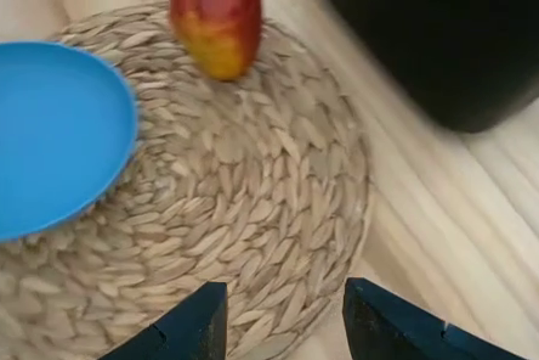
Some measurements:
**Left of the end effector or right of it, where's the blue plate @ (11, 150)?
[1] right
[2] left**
[2]

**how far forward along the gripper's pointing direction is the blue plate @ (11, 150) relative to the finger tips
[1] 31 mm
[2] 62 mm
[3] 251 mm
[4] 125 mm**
[3]

